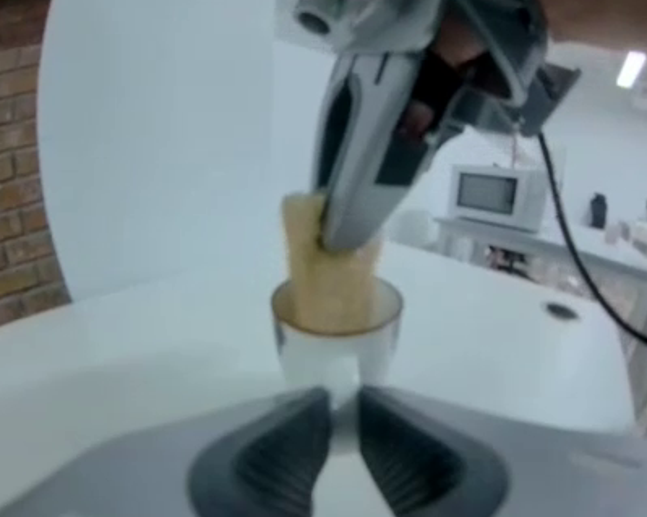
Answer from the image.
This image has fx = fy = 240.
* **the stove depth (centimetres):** Stove not visible
* **farther of the surface at [357, 96] and the surface at [326, 114]:** surface at [326, 114]
* **microwave in view:** Yes
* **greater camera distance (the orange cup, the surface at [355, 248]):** Not in view
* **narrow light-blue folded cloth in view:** No
* **cup (x, y):** [305, 349]
* **farthest of the surface at [339, 289] and the surface at [484, 86]:** surface at [339, 289]
